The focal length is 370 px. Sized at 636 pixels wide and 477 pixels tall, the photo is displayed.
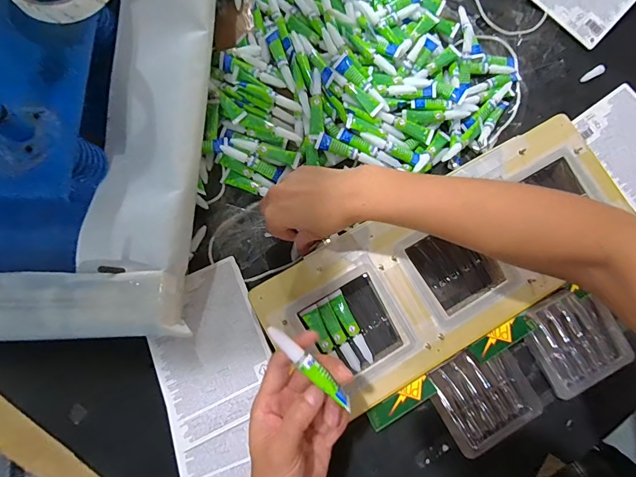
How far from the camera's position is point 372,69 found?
445mm

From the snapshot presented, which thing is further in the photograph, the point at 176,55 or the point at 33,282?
the point at 176,55

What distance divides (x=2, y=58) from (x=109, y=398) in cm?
37.4

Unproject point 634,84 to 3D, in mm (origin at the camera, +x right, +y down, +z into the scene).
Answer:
(421, -205, 457)

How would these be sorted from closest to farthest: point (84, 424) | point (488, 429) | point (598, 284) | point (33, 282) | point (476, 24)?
point (598, 284), point (33, 282), point (488, 429), point (84, 424), point (476, 24)

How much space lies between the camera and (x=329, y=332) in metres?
0.389

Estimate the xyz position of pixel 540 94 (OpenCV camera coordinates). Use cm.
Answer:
(29.7, -19.2, 46.6)

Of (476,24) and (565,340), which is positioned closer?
(565,340)

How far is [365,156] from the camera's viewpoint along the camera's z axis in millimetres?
429

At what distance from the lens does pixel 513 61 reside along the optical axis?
0.462 metres

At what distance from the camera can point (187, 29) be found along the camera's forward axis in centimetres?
39.9

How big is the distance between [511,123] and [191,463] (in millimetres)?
529

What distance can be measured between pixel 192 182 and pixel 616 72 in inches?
21.99

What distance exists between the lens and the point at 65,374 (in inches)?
17.43

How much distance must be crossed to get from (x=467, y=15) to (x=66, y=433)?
0.694 m

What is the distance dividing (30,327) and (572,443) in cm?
57.7

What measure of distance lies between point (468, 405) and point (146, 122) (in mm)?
454

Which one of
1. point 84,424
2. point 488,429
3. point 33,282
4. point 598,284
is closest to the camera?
point 598,284

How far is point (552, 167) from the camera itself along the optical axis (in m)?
0.419

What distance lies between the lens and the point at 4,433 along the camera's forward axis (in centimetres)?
41.5

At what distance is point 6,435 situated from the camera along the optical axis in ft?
1.364

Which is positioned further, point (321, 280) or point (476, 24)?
point (476, 24)

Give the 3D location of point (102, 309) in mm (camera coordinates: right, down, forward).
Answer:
(-198, 65, 356)
